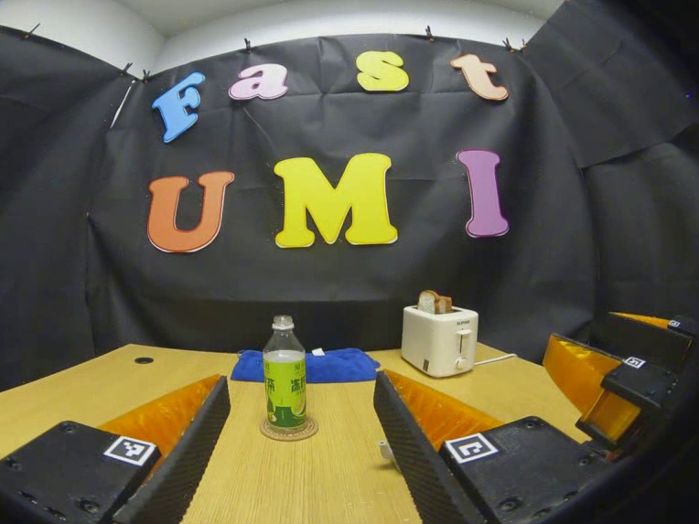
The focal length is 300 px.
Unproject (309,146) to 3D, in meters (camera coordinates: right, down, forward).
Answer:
(-0.107, -0.387, 0.798)

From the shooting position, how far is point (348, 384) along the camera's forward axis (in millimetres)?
545

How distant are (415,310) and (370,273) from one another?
171 millimetres

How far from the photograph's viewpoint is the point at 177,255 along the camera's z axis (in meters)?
0.744

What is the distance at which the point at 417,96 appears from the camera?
0.832 m

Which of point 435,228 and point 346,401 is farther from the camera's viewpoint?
point 435,228

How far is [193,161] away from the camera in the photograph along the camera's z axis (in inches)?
31.34

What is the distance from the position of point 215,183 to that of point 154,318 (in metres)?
0.509

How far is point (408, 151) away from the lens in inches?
31.71

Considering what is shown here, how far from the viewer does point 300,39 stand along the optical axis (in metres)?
0.864

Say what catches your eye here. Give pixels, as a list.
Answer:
- water bottle (284, 376)

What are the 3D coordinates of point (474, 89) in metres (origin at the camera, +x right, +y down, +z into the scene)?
(0.496, -0.706, 0.831)

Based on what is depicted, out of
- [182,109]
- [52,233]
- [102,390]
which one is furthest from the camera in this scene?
[182,109]

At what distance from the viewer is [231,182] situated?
0.793 metres

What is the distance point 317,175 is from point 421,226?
331 millimetres

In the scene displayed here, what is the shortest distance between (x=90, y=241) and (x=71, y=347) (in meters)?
0.409

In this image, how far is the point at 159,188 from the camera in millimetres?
767

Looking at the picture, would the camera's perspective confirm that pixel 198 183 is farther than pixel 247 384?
Yes
